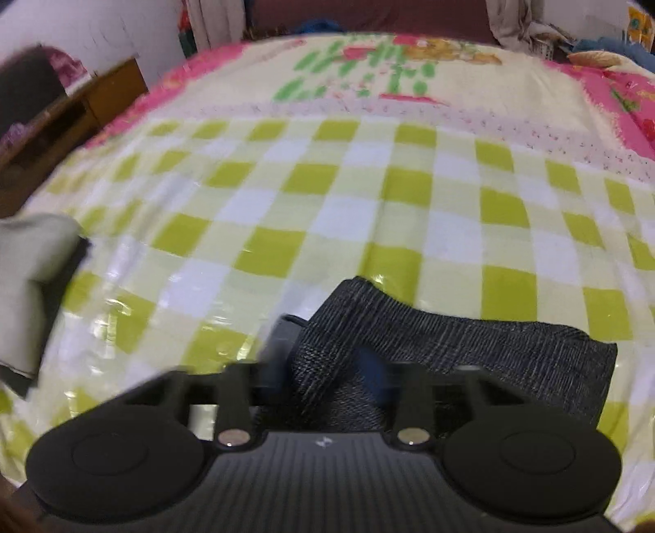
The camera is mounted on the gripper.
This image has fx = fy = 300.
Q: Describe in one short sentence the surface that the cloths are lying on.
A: They are on a bed covered with a shiny green and white checked sheet.
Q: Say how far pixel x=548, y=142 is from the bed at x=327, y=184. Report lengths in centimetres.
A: 37.3
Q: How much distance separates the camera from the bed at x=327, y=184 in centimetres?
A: 33.2
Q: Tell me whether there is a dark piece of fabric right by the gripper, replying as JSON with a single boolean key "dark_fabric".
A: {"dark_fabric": true}
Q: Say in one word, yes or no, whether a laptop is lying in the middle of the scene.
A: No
